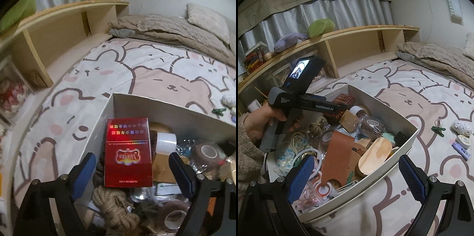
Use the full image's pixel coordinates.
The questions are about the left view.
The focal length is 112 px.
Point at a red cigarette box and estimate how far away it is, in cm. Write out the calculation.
Position in the image: (128, 154)
Endpoints: (104, 153), (151, 152)
Size in the image = √((151 - 104)² + (153 - 152)²) = 47 px
Physical size ≈ 5.5 cm
Distance = focal length × physical size / size in the image = 112 × 5.5 / 47 = 13.1 cm
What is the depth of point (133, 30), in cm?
51.9
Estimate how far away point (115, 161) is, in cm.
12.2
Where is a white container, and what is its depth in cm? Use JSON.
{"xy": [179, 110], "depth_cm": 14.8}
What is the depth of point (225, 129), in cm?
14.2
